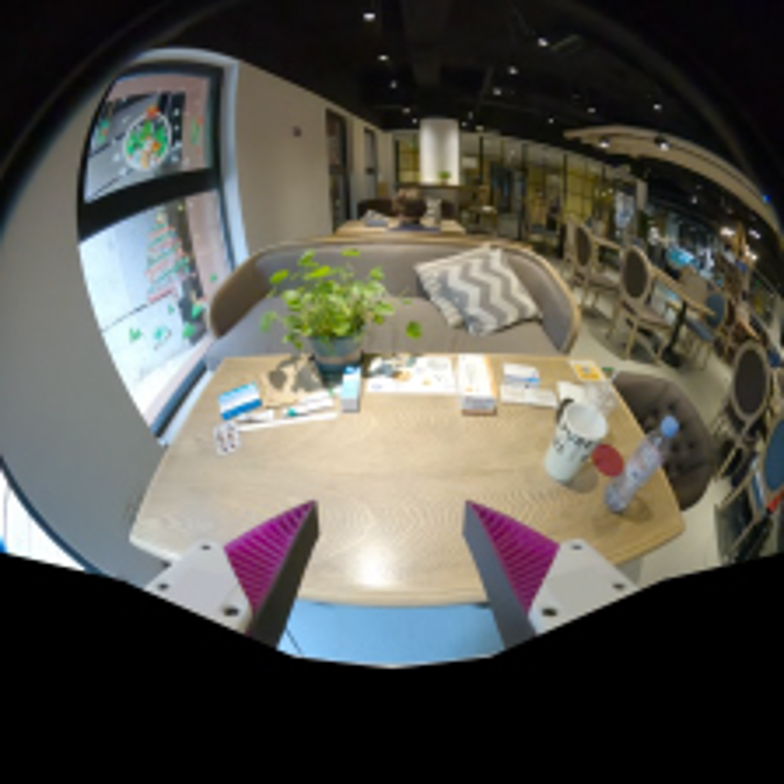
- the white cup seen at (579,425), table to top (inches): 5
